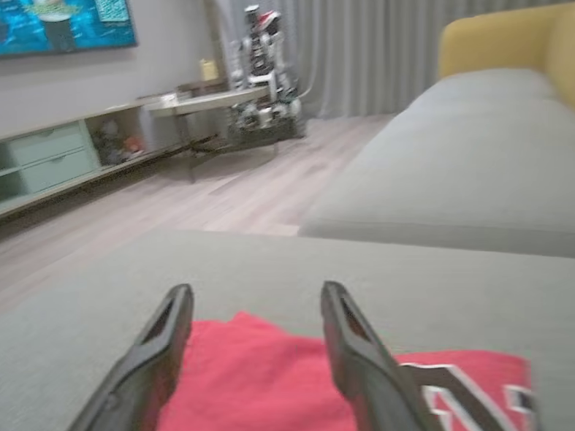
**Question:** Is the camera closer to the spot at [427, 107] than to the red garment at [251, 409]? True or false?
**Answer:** False.

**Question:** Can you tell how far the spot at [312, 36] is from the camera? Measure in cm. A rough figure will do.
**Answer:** 375 centimeters.

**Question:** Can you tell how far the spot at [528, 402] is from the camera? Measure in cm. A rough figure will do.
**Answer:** 17 centimeters.

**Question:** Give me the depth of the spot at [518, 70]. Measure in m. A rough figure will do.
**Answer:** 2.18 meters.

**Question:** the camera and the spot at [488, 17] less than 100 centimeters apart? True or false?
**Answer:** False.

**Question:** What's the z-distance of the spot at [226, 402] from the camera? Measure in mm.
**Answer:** 195 millimeters.

